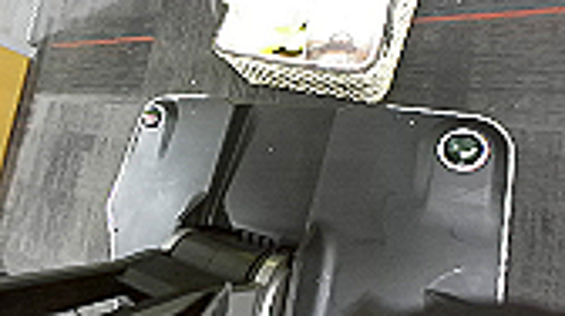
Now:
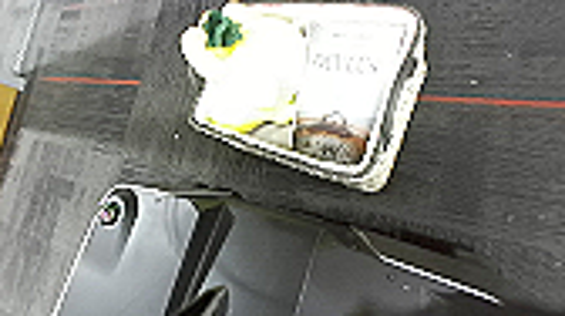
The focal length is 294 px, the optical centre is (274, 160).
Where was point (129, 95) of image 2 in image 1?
[143, 51]
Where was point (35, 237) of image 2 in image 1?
[58, 189]
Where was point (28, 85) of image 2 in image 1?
[39, 54]
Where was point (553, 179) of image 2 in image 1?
[526, 72]
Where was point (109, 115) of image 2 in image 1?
[125, 70]
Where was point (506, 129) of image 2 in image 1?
[486, 37]
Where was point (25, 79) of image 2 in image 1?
[36, 48]
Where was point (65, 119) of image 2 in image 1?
[80, 79]
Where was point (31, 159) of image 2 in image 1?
[49, 120]
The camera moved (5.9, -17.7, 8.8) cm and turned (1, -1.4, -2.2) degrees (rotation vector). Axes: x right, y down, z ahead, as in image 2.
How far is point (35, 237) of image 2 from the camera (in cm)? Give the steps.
Match in image 1: (58, 189)
Lens distortion: small
Corrected for the turn = (58, 189) rotated by (-1, 1.4, 2.2) degrees = (68, 186)
Shift in y = 186 − 237 = -51 px
Pixels from centre = 186 − 160 = 26 px
Depth = (focal length × move down − pixels from centre × move ahead) / shift = (294 × (-17.7) − 26 × 8.8) / (-51) = (-5203.8 − 228.8) / (-51) = -5432.6 / (-51) = 106.5 cm
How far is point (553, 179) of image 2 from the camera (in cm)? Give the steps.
Match in image 1: (526, 72)
Lens distortion: small
Corrected for the turn = (526, 72) rotated by (-1, 1.4, 2.2) degrees = (541, 86)
Shift in y = 86 − 179 = -93 px
Pixels from centre = 86 − 160 = -74 px
Depth = (focal length × move down − pixels from centre × move ahead) / shift = (294 × (-17.7) − (-74) × 8.8) / (-93) = (-5203.8 − (-651.2)) / (-93) = -4552.6 / (-93) = 49.0 cm
